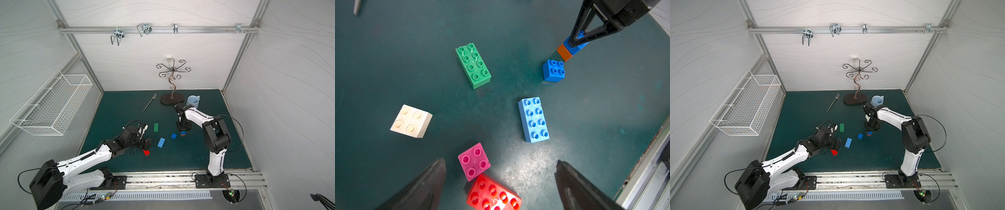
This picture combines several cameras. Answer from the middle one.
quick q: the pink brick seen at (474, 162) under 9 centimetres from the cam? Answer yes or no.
no
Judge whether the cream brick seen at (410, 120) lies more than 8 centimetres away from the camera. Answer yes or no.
yes
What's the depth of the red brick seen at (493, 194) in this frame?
That's 14.1 centimetres.
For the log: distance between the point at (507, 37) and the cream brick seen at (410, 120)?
approx 20.5 centimetres
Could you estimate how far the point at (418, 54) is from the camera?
18.7 centimetres or so.
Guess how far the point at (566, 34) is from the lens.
The point at (566, 34) sits about 26.6 centimetres away.
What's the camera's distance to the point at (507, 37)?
It's 23.0 centimetres away.
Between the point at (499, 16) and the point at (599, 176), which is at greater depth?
That would be the point at (499, 16).
